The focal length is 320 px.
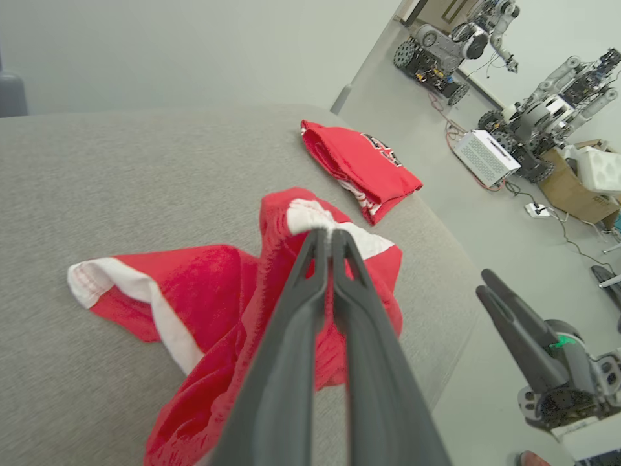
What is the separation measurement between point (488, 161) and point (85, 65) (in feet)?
6.11

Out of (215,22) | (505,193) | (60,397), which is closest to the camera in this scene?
(60,397)

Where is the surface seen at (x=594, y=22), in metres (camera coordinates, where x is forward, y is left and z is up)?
(2.409, -2.386, 1.765)

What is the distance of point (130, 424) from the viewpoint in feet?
0.69

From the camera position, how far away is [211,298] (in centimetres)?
24.5

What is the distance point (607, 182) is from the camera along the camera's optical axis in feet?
6.75

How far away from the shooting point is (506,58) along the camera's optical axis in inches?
89.96

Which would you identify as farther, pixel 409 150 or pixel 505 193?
pixel 505 193

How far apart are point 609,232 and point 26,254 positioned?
3.61 metres

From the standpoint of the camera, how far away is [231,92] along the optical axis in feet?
2.69

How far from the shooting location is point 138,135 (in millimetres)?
362

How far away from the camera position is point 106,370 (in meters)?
0.22

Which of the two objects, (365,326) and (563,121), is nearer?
(365,326)

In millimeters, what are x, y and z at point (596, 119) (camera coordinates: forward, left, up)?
(2549, -2470, 980)

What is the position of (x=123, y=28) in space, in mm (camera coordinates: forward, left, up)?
(538, 333, 364)

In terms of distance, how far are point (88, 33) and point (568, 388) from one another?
2.546 ft

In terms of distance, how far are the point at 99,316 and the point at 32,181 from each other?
0.14 m

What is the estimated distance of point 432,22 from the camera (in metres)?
3.60

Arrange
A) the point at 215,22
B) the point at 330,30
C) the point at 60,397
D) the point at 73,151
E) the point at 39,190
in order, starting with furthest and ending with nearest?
1. the point at 330,30
2. the point at 215,22
3. the point at 73,151
4. the point at 39,190
5. the point at 60,397

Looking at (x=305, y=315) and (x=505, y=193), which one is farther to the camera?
(x=505, y=193)

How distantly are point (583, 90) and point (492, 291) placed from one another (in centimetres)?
256.5

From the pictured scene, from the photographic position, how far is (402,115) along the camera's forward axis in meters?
1.94

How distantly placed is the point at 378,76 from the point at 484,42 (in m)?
0.90
